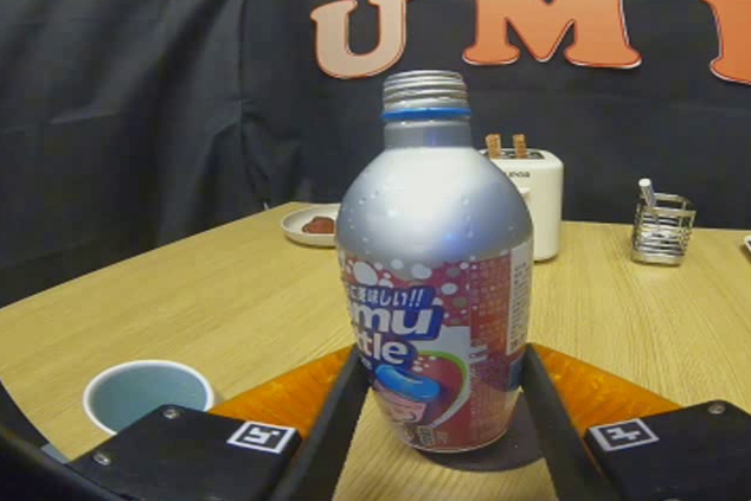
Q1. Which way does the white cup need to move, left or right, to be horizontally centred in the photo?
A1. right

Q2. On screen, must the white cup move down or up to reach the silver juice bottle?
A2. up

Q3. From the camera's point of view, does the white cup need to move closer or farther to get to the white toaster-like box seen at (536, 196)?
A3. farther

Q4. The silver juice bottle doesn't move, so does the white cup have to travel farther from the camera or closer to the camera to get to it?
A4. closer

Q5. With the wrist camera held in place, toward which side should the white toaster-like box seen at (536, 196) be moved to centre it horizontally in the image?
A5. left

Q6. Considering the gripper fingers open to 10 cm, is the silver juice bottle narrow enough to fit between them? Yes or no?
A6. yes

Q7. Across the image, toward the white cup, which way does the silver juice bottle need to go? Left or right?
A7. left

